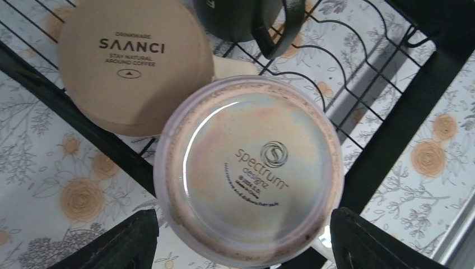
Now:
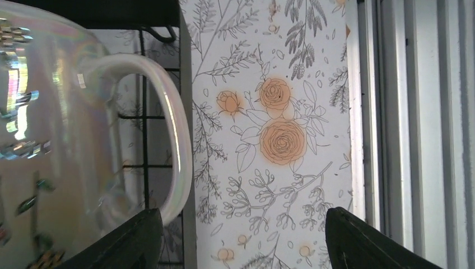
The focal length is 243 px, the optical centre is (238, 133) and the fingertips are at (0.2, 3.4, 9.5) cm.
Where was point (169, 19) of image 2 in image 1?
[440, 34]
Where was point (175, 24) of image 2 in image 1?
[437, 42]
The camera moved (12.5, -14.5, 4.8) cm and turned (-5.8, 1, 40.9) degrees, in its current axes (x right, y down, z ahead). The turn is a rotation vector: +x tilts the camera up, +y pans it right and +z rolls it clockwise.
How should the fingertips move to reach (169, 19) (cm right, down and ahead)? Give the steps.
Same point in image 1: (440, 34)
Lens distortion: small
Without the rotation = (440, 34) rotated by (5.8, -1, -40.9) degrees = (319, -109)
Parallax in x = 319 - 169 = 150 px
Pixels from centre = 319 - 238 = 81 px
Depth = (focal length × move right - pixels from centre × move ahead) / parallax = (243 × 12.5 - 81 × 4.8) / 150 = (3037.5 - 388.8) / 150 = 2648.7 / 150 = 17.7 cm
Right of the camera = (x - centre x) × depth / focal length = (169 - 238) × 17.7 / 243 = -5.0 cm
Down from the camera = (y - centre y) × depth / focal length = (19 - 133) × 17.7 / 243 = -8.3 cm
From the fingertips = (right, down, depth) - fingertips = (-5.0, -8.3, 17.7) - (0.2, 3.4, 9.5) = (-5.2, -11.7, 8.2) cm
Would closing now pinch that exact spot? no
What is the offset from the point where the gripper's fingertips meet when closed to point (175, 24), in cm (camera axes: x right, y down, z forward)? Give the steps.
Same point in image 1: (437, 42)
Lens distortion: small
Without the rotation = (437, 42) rotated by (5.8, -1, -40.9) degrees = (322, -100)
Parallax in x = 322 - 175 = 147 px
Pixels from centre = 322 - 238 = 84 px
Depth = (focal length × move right - pixels from centre × move ahead) / parallax = (243 × 12.5 - 84 × 4.8) / 147 = (3037.5 - 403.2) / 147 = 2634.3 / 147 = 17.9 cm
Right of the camera = (x - centre x) × depth / focal length = (175 - 238) × 17.9 / 243 = -4.6 cm
Down from the camera = (y - centre y) × depth / focal length = (24 - 133) × 17.9 / 243 = -8.0 cm
From the fingertips = (right, down, depth) - fingertips = (-4.6, -8.0, 17.9) - (0.2, 3.4, 9.5) = (-4.8, -11.4, 8.4) cm
Would closing now pinch that exact spot? no
